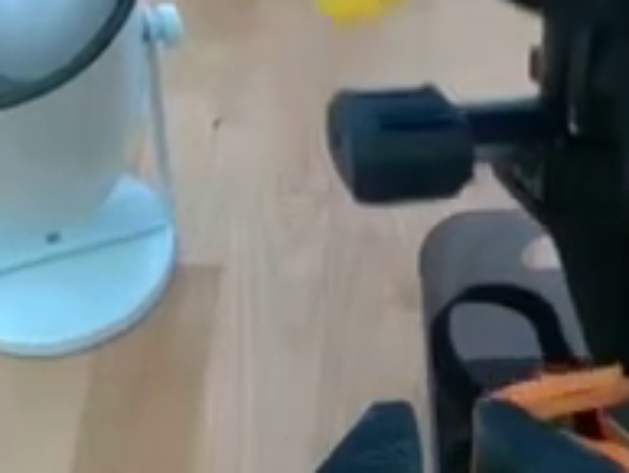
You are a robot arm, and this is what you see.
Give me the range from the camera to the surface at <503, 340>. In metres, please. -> 0.413 m or so.
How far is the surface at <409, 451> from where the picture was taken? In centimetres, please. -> About 9.2 cm.
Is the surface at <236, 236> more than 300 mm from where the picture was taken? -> Yes.
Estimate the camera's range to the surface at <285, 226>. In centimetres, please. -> Approximately 48.8 cm.
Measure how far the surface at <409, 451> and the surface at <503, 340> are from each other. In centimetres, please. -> Around 32.8 cm.
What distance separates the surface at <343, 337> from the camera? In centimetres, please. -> Roughly 44.7 cm.
